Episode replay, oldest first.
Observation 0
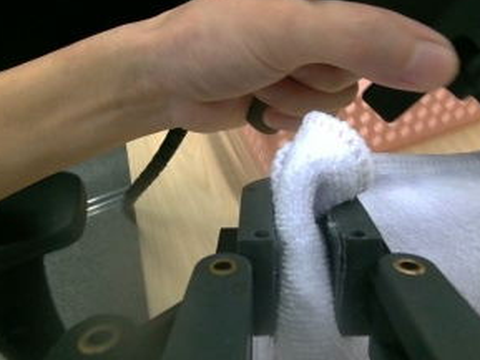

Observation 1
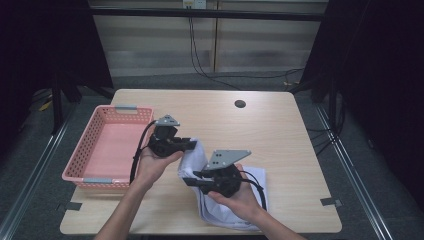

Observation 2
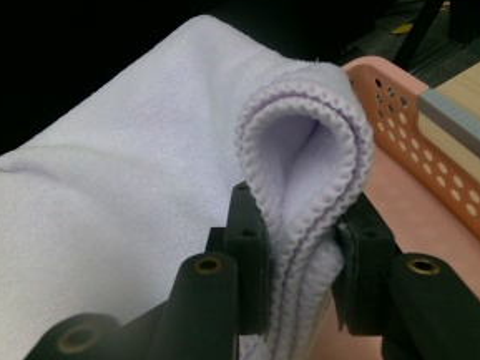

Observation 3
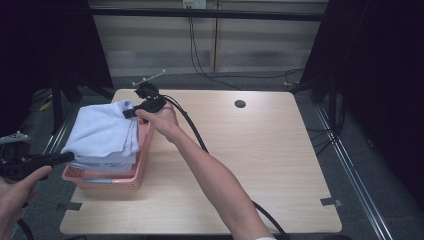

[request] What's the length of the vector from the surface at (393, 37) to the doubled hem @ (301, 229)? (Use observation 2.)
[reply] about 147.4 cm
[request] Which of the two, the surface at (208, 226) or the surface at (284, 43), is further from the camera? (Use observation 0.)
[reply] the surface at (208, 226)
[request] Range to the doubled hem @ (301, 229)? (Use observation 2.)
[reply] about 8.1 cm
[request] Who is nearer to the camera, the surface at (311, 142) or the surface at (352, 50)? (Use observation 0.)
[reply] the surface at (311, 142)
